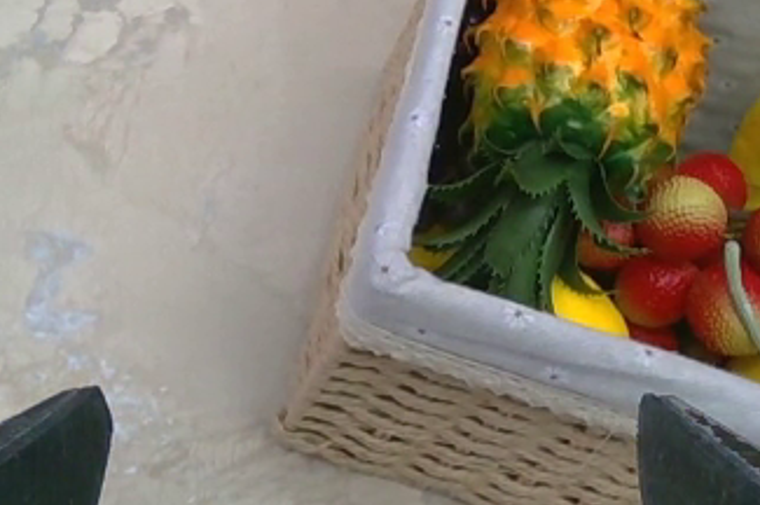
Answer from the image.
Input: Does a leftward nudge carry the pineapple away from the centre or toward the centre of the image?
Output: toward the centre
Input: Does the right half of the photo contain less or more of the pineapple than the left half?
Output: more
